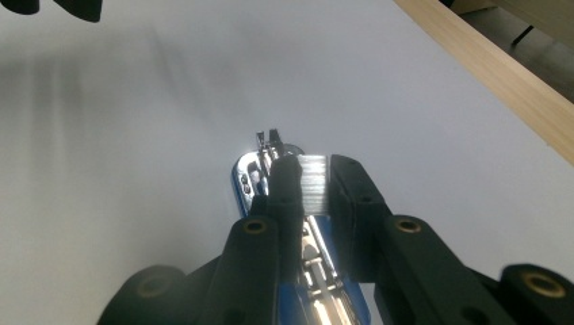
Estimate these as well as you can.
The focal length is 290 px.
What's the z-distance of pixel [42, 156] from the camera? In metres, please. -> 0.228 metres, roughly.
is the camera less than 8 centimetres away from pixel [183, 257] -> no
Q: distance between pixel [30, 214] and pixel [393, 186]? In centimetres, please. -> It comes to 25.7 centimetres.
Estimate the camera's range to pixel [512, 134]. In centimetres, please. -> 25.1 centimetres, roughly.
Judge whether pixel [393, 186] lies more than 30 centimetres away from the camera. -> no
